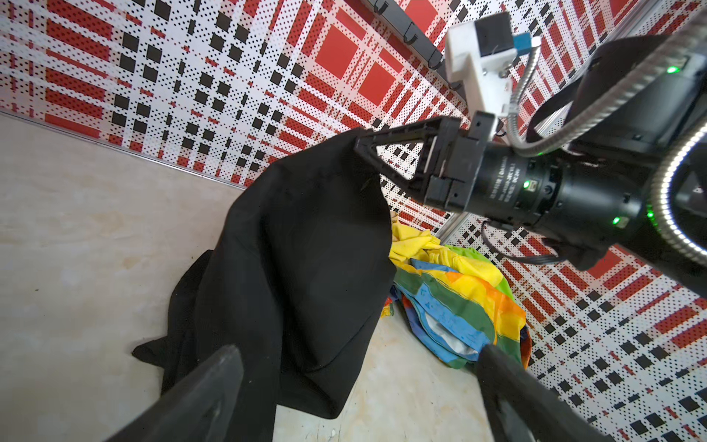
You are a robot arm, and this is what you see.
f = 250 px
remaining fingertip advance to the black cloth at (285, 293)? ~13.1 centimeters.
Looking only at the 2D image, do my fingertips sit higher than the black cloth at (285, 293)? No.
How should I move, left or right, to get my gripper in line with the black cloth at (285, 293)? Left.
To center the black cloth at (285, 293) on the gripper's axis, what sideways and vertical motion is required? Left by 7.0 centimeters; down by 8.7 centimeters.
